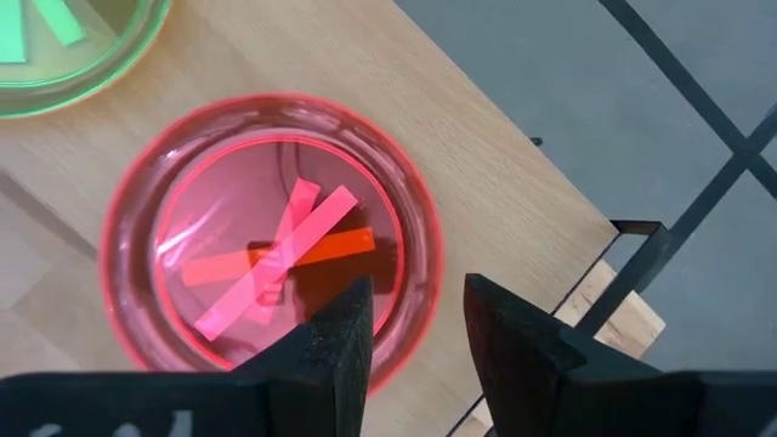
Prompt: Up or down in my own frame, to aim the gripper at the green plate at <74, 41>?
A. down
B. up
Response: B. up

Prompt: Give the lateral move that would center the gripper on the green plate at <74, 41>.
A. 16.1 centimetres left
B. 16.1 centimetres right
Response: A. 16.1 centimetres left

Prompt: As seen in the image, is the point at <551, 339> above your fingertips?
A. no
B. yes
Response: A. no

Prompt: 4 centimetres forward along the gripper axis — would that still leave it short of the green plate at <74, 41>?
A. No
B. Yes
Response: B. Yes

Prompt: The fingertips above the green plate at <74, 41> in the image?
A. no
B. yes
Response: A. no

